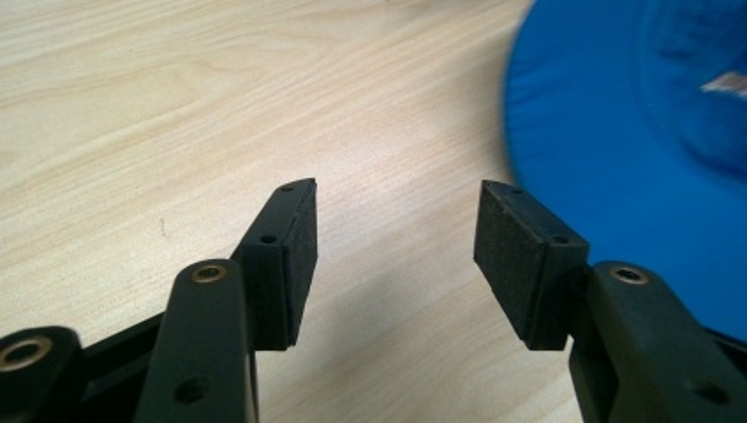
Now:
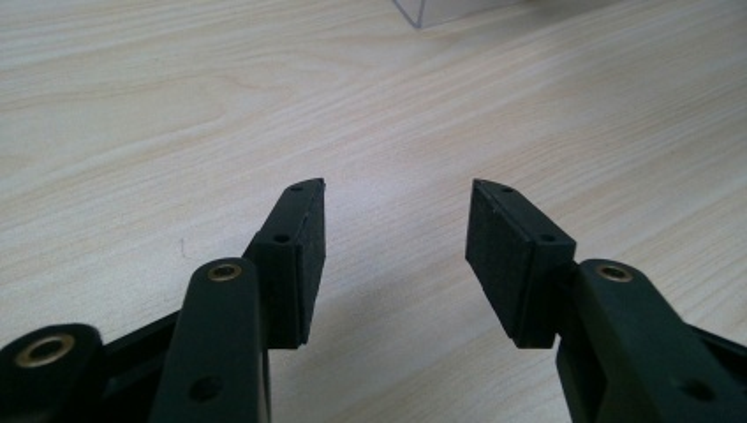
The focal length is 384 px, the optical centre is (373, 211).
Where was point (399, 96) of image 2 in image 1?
[369, 67]
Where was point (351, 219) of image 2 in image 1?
[324, 189]
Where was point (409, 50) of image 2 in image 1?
[379, 21]
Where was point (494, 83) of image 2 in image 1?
[465, 47]
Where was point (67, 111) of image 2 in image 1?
[49, 107]
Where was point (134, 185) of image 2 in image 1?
[115, 172]
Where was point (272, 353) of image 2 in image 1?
hidden
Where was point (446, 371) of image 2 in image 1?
[418, 327]
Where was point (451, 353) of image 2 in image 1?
[424, 310]
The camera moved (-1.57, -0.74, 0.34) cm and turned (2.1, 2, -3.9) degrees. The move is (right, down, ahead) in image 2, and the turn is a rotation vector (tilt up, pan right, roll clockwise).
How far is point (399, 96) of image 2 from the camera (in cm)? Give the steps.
In image 1: (369, 67)
Lens distortion: small
Corrected for the turn = (369, 67) rotated by (-2.1, -2, 3.9) degrees = (365, 82)
Disparity in x = 365 - 399 = -34 px
Pixels from centre = 365 - 373 = -8 px
Depth = (focal length * move right - pixels from centre * move ahead) / disparity = (384 * (-1.57) - (-8) * 0.34) / (-34) = (-602.88 - (-2.72)) / (-34) = -600.16 / (-34) = 17.7 cm
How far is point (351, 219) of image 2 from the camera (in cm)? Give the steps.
In image 1: (324, 189)
Lens distortion: small
Corrected for the turn = (324, 189) rotated by (-2.1, -2, 3.9) degrees = (312, 199)
Disparity in x = 312 - 351 = -39 px
Pixels from centre = 312 - 373 = -61 px
Depth = (focal length * move right - pixels from centre * move ahead) / disparity = (384 * (-1.57) - (-61) * 0.34) / (-39) = (-602.88 - (-20.74)) / (-39) = -582.14 / (-39) = 14.9 cm
